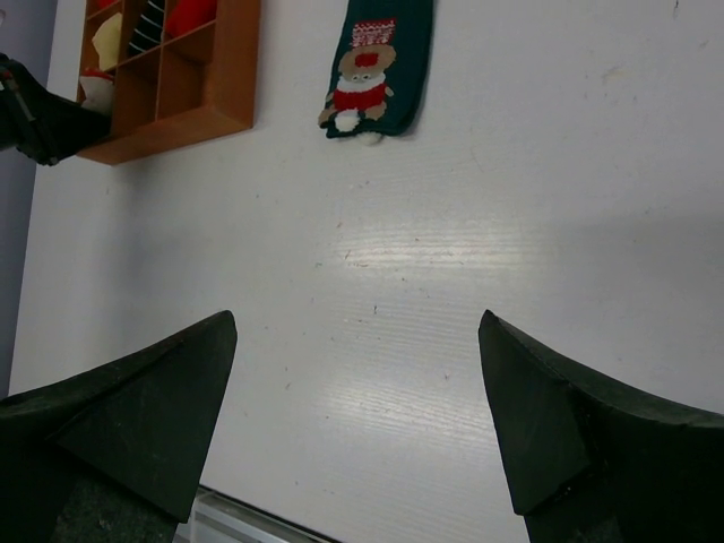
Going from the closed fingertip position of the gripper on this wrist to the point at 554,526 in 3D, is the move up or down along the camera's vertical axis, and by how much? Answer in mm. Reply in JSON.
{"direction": "down", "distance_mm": 32}

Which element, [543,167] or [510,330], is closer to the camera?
[510,330]

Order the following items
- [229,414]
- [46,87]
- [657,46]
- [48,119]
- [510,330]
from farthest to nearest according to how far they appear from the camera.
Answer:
[46,87], [48,119], [229,414], [657,46], [510,330]

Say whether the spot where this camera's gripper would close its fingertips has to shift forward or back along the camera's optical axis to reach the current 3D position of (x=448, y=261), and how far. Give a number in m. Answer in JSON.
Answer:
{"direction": "forward", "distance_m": 0.171}

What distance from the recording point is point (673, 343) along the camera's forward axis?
0.804 ft

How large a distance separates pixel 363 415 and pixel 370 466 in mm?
37

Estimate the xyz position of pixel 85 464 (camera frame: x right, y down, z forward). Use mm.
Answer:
(-47, 32, 73)

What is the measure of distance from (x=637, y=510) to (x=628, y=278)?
0.753ft

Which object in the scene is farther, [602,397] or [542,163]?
[542,163]

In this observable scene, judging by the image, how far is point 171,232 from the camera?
0.494 metres

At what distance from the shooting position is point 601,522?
72mm

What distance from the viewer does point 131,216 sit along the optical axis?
0.540m

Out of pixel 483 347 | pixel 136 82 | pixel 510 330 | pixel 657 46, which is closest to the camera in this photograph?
pixel 510 330

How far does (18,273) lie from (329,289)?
0.629 m

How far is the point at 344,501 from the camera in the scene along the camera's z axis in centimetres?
34.4

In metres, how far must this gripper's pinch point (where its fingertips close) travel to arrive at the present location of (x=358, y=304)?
0.207

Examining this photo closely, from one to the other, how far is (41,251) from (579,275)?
2.416 feet

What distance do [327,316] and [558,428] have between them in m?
0.295

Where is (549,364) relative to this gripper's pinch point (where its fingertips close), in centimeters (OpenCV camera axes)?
(4.4, 0.2, -5.2)

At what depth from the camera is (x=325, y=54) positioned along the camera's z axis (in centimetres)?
40.2

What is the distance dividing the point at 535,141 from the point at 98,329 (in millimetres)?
546

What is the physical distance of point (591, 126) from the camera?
279mm

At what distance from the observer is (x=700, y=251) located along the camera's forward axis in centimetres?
24.3

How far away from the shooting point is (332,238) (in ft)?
1.235

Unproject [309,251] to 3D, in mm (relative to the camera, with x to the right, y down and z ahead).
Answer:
(-54, -15, 388)

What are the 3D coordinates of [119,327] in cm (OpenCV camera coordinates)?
(-30.3, 7.0, 53.1)
